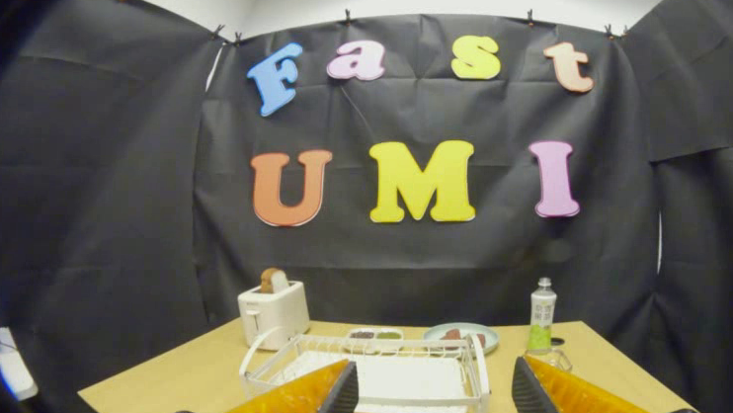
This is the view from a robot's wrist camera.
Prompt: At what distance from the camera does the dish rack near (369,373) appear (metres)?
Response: 0.560

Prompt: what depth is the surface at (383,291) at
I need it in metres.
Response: 1.026

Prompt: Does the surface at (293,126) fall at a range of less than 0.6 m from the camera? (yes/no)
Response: No

